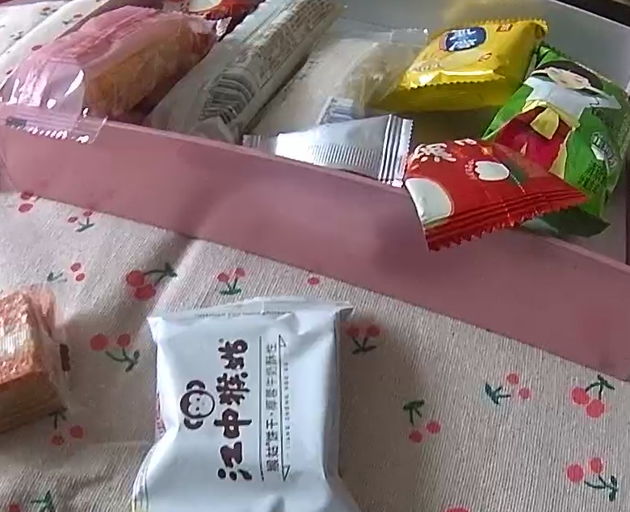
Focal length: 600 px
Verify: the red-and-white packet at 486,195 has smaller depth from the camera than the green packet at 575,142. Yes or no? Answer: Yes
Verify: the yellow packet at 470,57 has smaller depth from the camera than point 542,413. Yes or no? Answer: No
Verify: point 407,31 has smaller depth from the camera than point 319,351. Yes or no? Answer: No
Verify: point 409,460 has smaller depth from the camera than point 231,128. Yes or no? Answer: Yes
